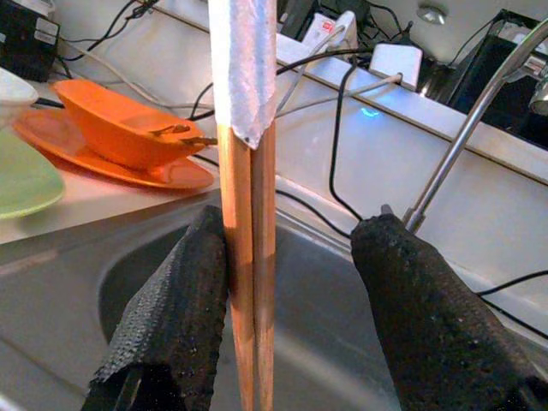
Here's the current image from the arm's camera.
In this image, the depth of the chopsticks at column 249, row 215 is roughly 82mm.
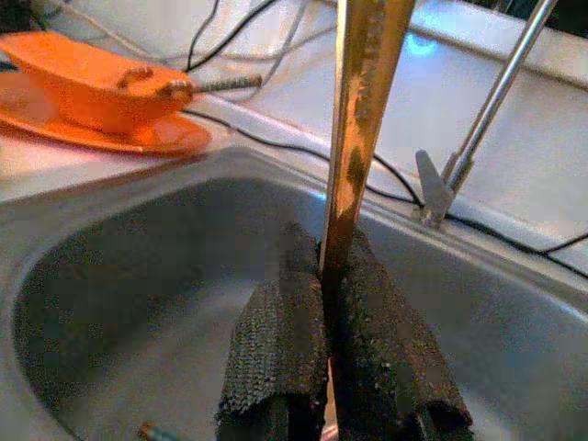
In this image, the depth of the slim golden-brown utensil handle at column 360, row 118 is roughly 61mm.
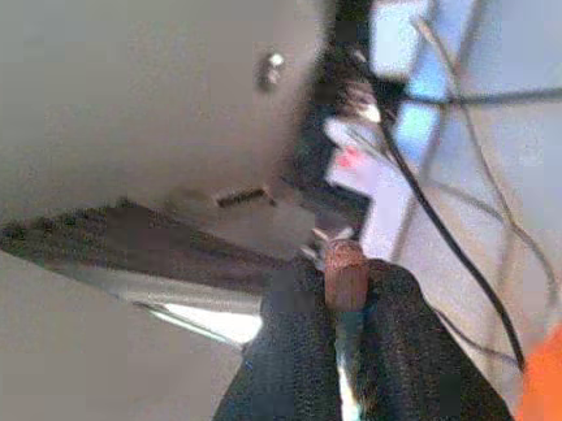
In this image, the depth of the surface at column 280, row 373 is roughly 67mm.
